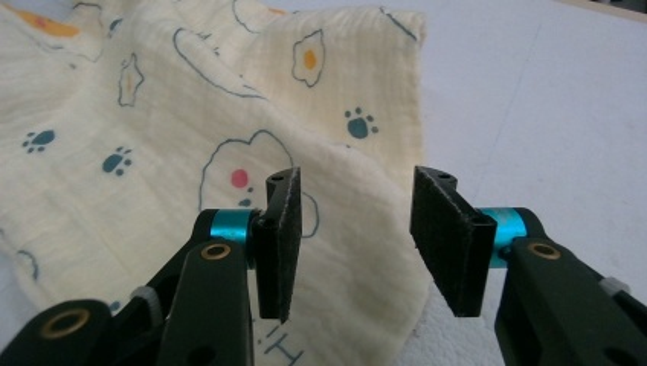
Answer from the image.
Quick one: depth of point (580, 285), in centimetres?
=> ~5.6 cm
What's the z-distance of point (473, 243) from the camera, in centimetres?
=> ~6.9 cm
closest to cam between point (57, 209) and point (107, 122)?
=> point (57, 209)
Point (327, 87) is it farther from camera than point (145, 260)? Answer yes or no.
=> yes
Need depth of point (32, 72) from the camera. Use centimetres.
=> ~17.4 cm
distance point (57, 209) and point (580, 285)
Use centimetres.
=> ~15.9 cm
